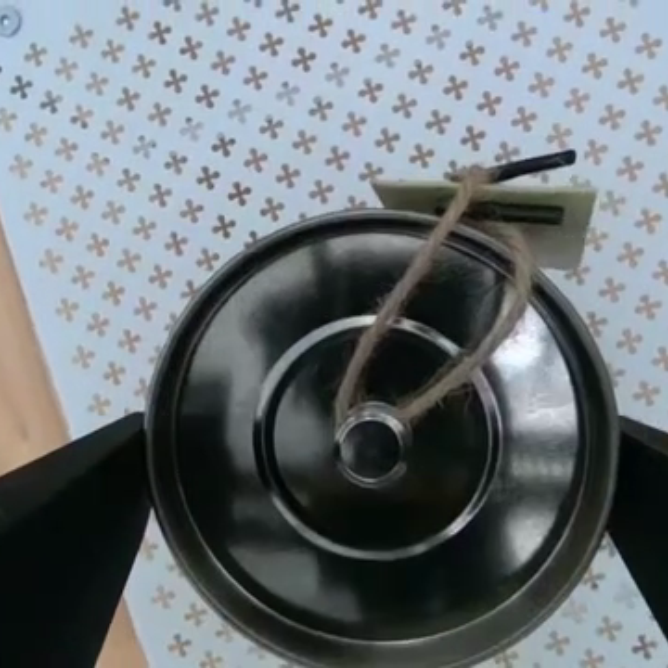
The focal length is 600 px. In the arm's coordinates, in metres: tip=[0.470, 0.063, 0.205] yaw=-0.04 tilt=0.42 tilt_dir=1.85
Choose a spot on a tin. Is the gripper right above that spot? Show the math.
Tin: at (373, 446)
Going straight down, the gripper lands at: (378, 445)
Gap right in the picture ≈ 0.001 m
Gap up in the picture ≈ 0.003 m
Picture right, in the arm's axes = (cos(yaw), sin(yaw)) = (cos(-0.04), sin(-0.04)) = (0.999, -0.040)
Picture up, in the arm's axes = (-sin(yaw), cos(yaw)) = (0.040, 0.999)
Move = gap right × picture right + gap up × picture up = 0.001 × (0.999, -0.040) + 0.003 × (0.040, 0.999) = (0.001, 0.003) m
Target = tip + move = (0.470, 0.063) + (0.001, 0.003) = (0.471, 0.066) m
Length of the move = √(0.001² + 0.003²) = 0.003 m
Lined up (within 0.02 m)? 0.003 < 0.02, so yes
